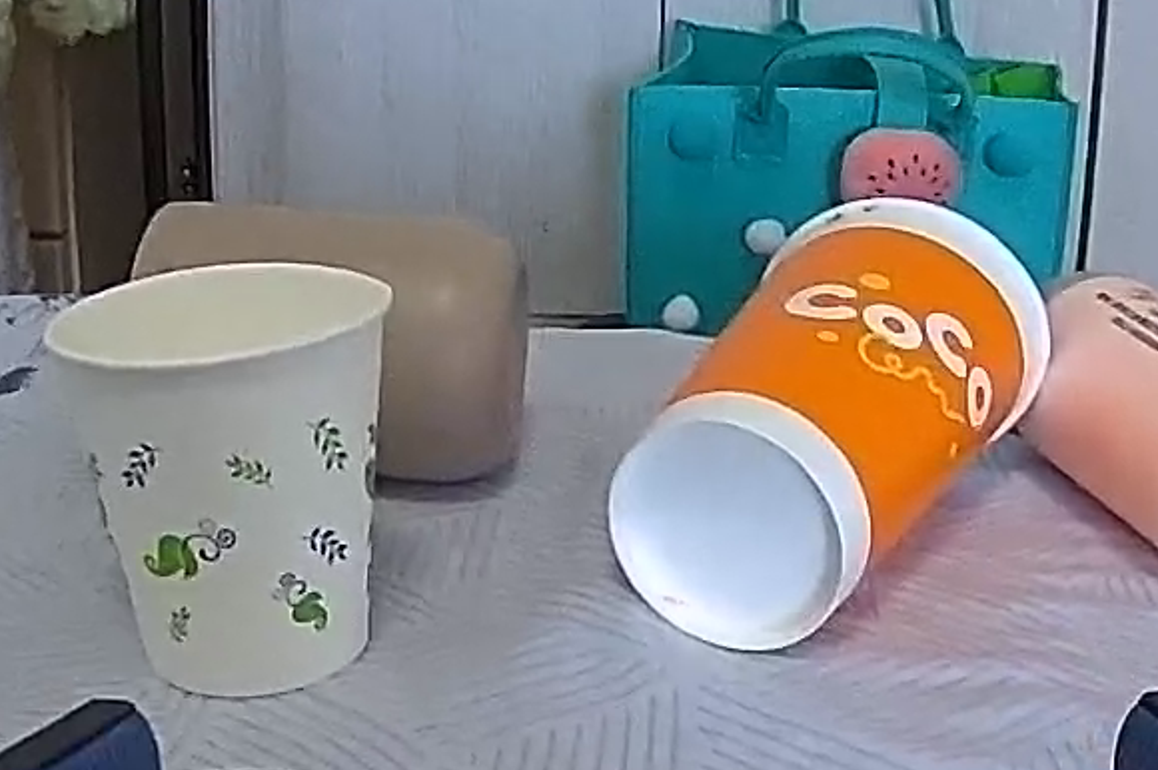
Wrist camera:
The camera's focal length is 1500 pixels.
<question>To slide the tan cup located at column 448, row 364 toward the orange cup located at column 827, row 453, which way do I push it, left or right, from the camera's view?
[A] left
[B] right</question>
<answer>B</answer>
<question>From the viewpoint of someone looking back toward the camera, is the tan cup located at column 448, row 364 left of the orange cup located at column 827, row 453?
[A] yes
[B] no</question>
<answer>B</answer>
